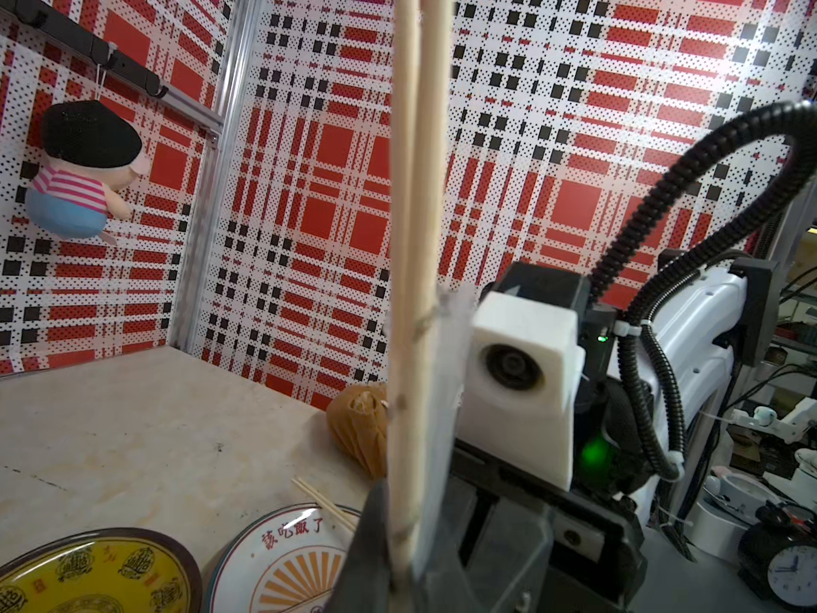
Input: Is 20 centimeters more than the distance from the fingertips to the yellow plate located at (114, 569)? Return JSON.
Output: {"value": false}
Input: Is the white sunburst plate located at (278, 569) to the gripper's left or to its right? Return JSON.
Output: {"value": "left"}
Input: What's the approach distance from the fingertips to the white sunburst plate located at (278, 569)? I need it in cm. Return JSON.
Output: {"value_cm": 12.1}
